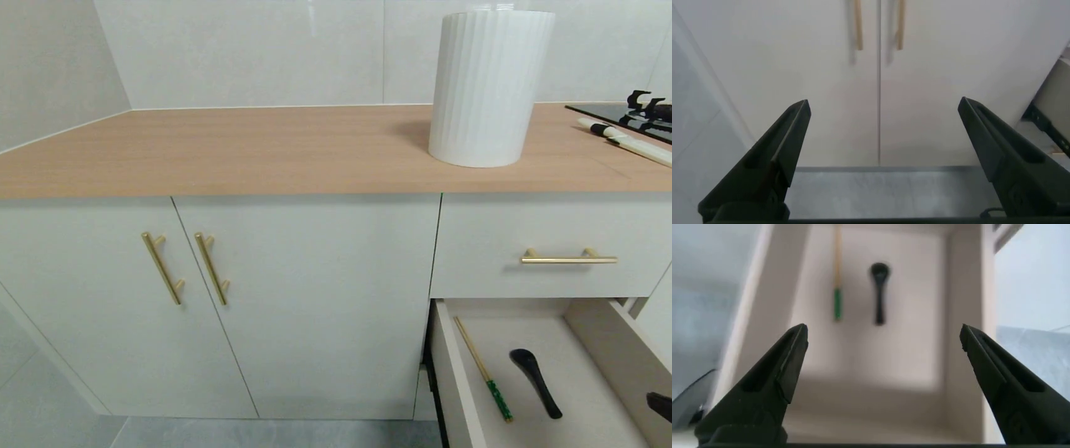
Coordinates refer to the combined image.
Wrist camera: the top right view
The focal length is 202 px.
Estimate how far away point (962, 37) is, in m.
0.41
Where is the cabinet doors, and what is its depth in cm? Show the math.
Pixel: (939, 93)
Edge pixels: (882, 83), (1041, 83)
Apparent size = 1041 - 882 = 159 px
True size ≈ 39.3 cm
Depth = focal length · true size / apparent size = 202 · 39.3 / 159 = 49.9 cm
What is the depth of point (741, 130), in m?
0.59
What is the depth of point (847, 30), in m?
0.40
